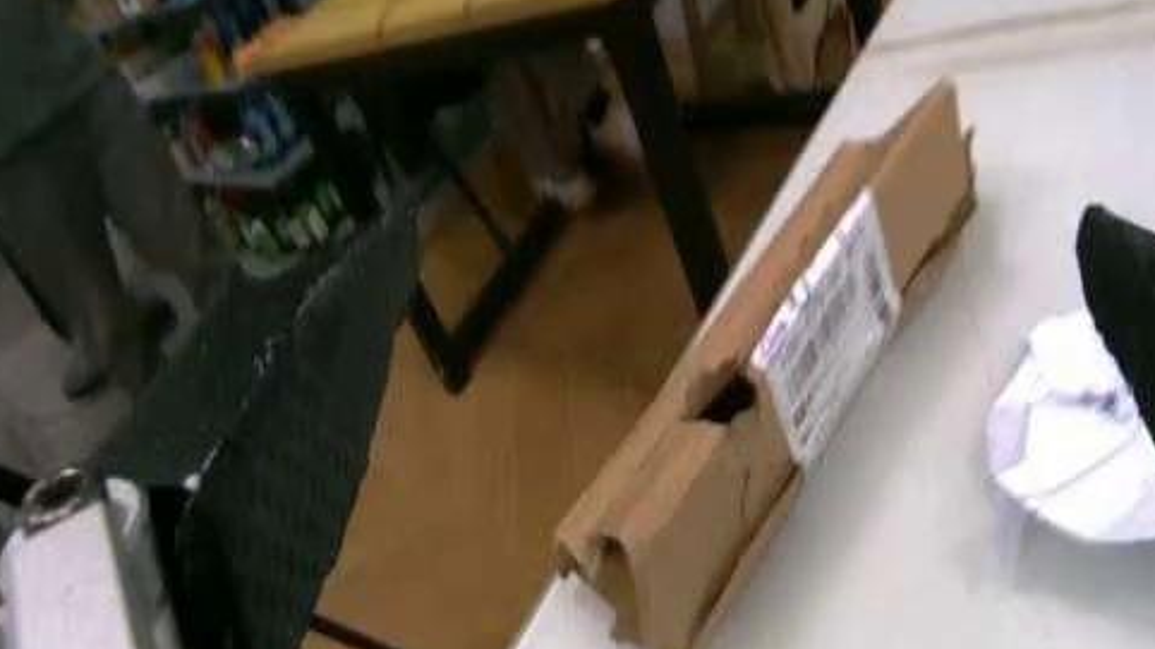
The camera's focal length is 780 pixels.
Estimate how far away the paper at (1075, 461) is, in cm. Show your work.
Actual size ≈ 6.9 cm
Edge pixels: (1021, 362), (1122, 545)
Size in the image = √((1122 - 1021)² + (545 - 362)²) = 209 px
Depth = focal length · actual size / size in the image = 780 · 6.9 / 209 = 25.8 cm
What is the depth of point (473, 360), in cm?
193.8
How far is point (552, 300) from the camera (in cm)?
198.2
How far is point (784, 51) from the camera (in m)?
2.075
